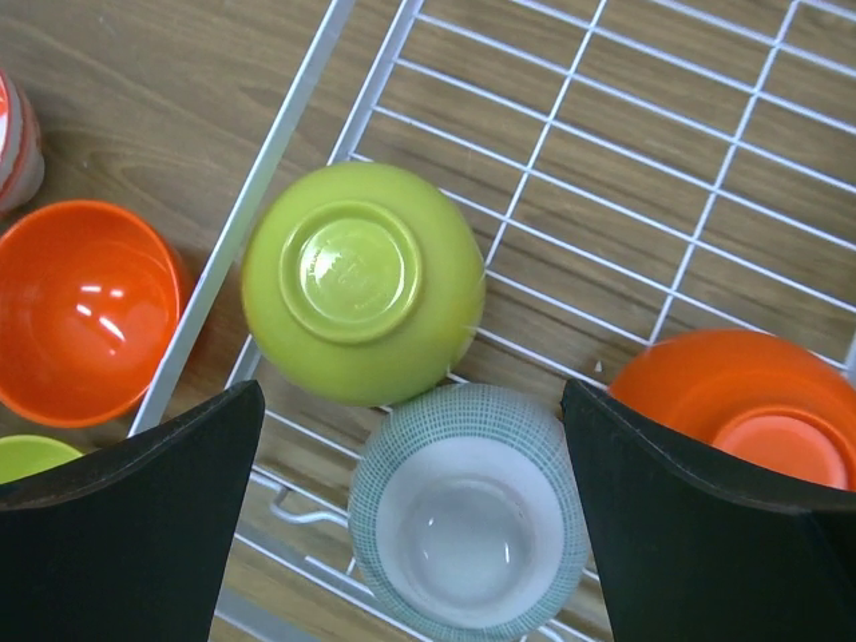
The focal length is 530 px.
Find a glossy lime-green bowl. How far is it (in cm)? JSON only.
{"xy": [364, 273], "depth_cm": 19.0}
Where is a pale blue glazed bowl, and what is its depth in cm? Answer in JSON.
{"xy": [468, 527], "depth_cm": 18.7}
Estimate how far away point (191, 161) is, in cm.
31.6
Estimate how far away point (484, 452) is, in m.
0.20
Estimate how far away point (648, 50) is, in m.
0.30
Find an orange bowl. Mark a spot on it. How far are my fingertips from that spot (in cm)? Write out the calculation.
Where the fingertips would meet: pixel (410, 393), depth ≈ 14.9 cm
Orange bowl: pixel (94, 286), depth ≈ 28.3 cm
Forward = object depth - fingertip depth = 28.3 - 14.9 = 13.4 cm
Right of the fingertips ≈ -17.8 cm
Down from the fingertips ≈ -4.0 cm
Straight-line distance = √(forward² + right² + down²) = √(13.4² + (-17.8)² + (-4.0)²) = 22.6 cm
